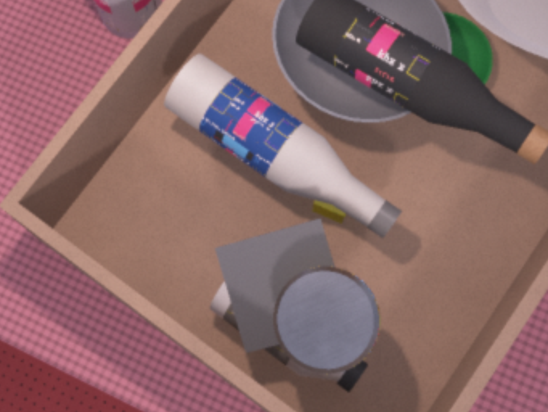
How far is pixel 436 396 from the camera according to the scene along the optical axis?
2.752ft

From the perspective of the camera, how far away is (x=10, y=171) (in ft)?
2.927

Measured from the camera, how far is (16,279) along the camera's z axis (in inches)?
34.11

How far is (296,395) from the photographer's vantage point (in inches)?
33.02

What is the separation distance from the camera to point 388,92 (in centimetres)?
80.4

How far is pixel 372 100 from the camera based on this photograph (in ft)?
2.873

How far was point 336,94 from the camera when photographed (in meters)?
0.874

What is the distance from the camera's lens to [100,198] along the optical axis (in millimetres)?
882

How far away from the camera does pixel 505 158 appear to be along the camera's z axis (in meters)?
0.892
